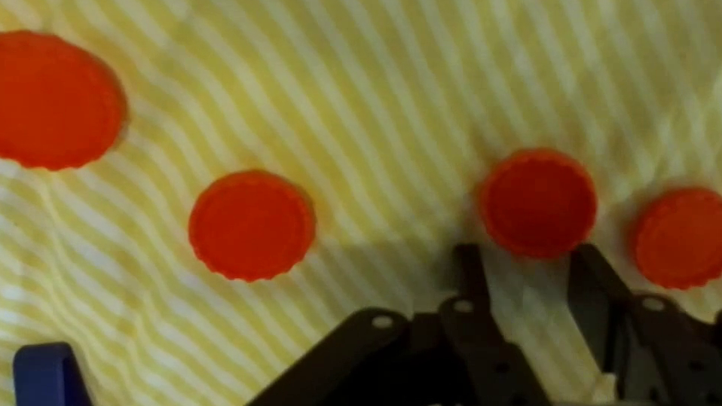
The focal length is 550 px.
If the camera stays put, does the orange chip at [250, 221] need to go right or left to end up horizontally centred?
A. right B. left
A
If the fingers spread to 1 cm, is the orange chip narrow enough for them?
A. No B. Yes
A
